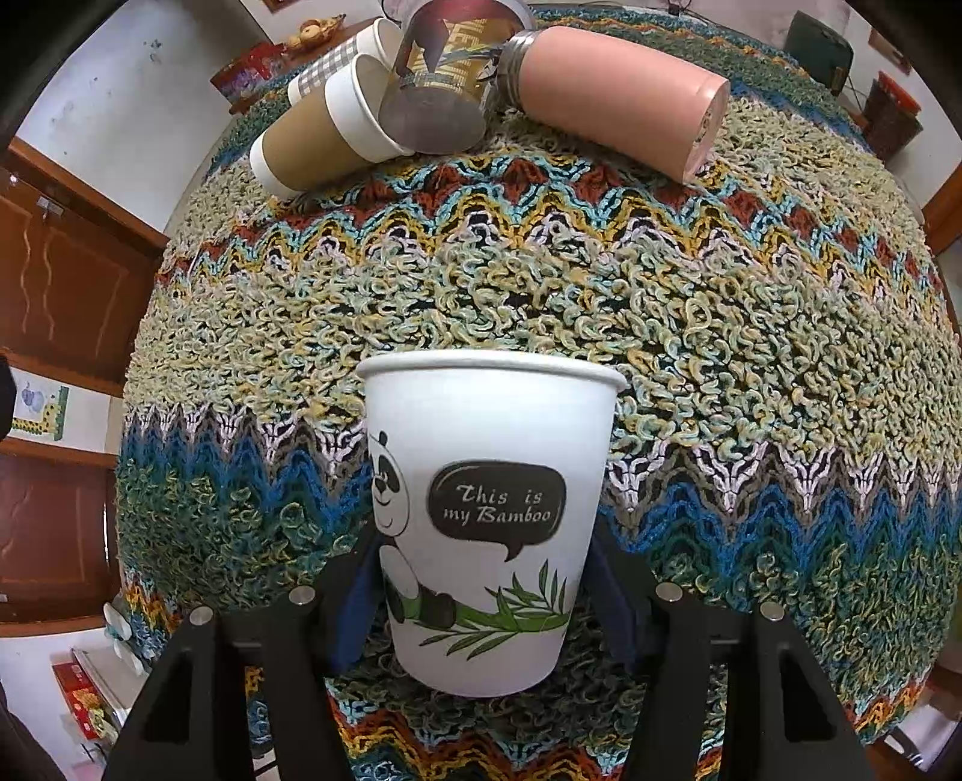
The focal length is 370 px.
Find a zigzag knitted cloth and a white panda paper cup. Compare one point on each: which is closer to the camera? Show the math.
Zigzag knitted cloth: pixel (766, 304), depth: about 12.2 cm
White panda paper cup: pixel (489, 446), depth: about 7.2 cm
Comparison: 7.2 < 12.2
Answer: white panda paper cup
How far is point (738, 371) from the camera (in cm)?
12.0
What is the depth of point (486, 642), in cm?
7.7
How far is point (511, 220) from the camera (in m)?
0.149
